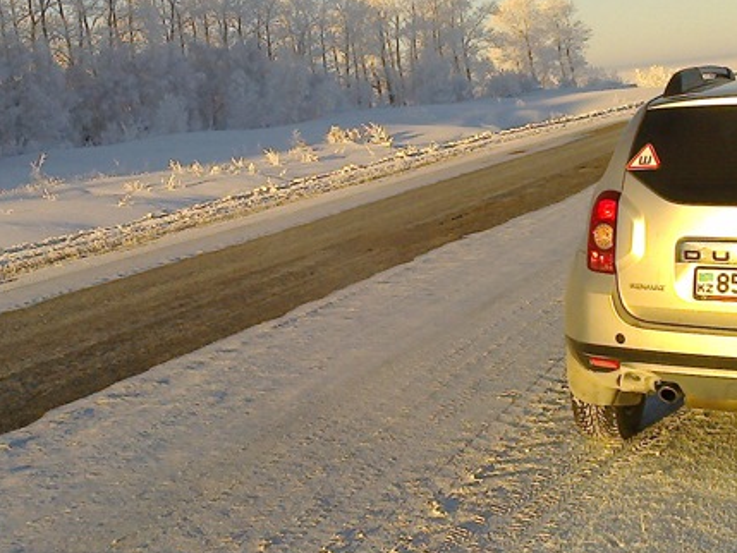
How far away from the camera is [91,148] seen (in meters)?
41.5

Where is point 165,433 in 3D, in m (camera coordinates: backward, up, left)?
(-5.61, -0.89, 1.17)

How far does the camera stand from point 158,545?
4283 mm

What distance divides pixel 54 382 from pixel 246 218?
9254 mm

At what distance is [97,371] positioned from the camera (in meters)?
6.92

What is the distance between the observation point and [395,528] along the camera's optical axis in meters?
4.38

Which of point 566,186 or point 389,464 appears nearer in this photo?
point 389,464

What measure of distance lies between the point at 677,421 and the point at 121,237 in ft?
32.9

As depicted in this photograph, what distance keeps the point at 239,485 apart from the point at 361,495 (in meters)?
0.62

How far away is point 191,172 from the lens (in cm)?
2549

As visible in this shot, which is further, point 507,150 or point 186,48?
point 186,48

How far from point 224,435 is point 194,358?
1687 mm

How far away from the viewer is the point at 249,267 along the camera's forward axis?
11004 mm

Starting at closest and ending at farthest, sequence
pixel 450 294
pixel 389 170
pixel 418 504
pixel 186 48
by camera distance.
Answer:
pixel 418 504 < pixel 450 294 < pixel 389 170 < pixel 186 48

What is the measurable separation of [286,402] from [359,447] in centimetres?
88

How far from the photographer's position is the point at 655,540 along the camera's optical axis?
427 cm

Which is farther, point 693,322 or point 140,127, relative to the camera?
point 140,127

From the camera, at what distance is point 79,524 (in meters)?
4.52

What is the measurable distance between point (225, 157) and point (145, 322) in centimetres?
2645

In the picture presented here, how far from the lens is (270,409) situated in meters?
5.99

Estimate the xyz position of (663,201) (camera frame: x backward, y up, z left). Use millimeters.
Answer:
(-4672, 361, -1351)

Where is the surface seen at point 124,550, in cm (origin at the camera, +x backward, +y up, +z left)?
(-425, -116, 105)

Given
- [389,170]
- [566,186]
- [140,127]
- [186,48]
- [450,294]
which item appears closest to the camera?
[450,294]
